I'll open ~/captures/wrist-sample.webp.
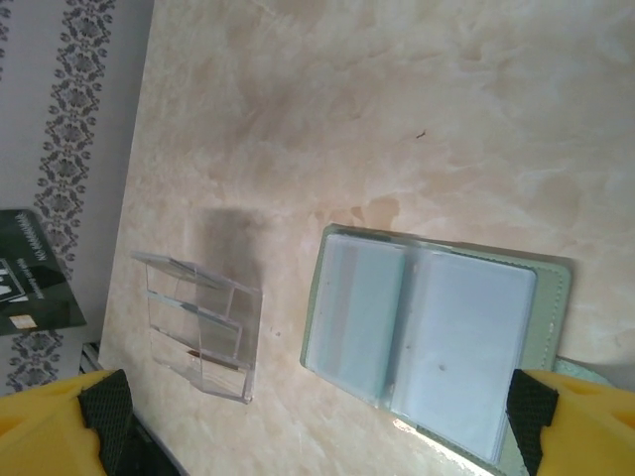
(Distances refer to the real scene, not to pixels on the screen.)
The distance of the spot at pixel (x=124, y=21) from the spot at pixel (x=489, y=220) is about 745 mm.
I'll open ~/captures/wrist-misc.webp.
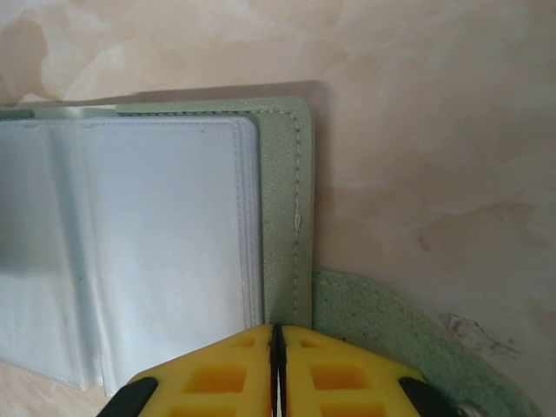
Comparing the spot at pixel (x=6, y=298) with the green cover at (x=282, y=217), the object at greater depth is the spot at pixel (x=6, y=298).
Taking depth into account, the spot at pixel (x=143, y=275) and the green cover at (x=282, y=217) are 49 mm apart.
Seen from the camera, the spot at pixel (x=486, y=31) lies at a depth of 63 mm.
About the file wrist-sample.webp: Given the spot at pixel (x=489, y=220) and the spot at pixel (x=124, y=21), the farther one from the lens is the spot at pixel (x=124, y=21).
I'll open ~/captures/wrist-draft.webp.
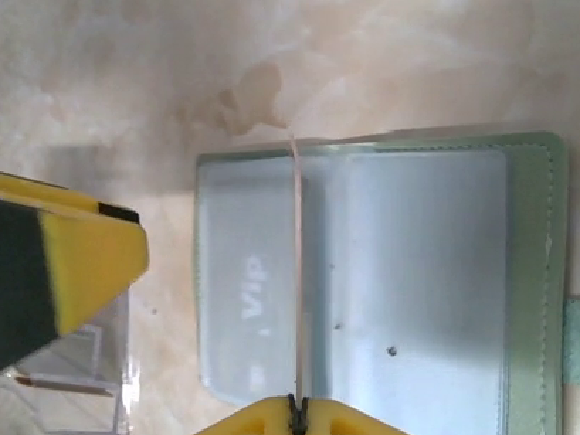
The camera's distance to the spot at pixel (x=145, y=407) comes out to 303 mm.
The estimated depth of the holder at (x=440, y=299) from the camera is 159 mm.
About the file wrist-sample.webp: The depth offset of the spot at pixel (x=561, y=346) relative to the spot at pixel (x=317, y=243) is -121 mm.
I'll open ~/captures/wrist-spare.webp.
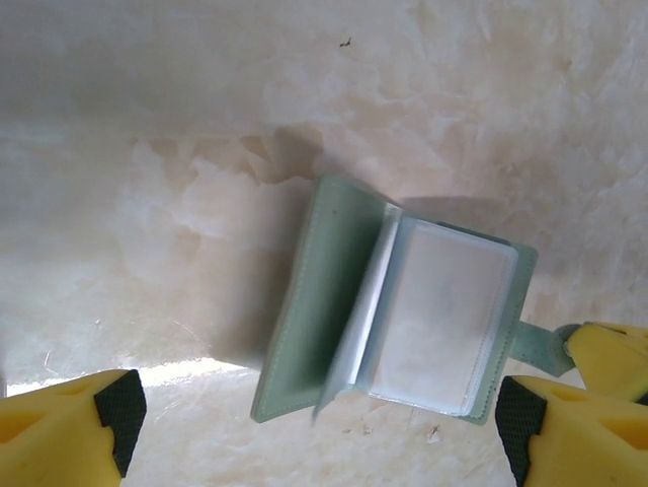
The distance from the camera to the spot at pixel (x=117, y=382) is 84 mm.
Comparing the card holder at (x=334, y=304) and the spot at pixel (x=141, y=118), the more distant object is the card holder at (x=334, y=304).
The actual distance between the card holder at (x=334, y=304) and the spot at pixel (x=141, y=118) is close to 114 mm.
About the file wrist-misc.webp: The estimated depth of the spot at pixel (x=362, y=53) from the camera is 72 mm.
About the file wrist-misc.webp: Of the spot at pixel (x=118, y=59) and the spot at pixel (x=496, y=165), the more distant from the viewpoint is the spot at pixel (x=118, y=59).
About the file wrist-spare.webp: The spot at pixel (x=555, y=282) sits 313 mm from the camera.
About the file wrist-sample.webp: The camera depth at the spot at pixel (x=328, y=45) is 309 mm.
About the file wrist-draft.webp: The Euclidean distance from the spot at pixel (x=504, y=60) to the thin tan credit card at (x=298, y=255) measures 89 mm.
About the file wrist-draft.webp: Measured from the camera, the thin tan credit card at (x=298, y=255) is 192 mm away.
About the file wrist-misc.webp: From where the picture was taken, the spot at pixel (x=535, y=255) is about 68 mm away.
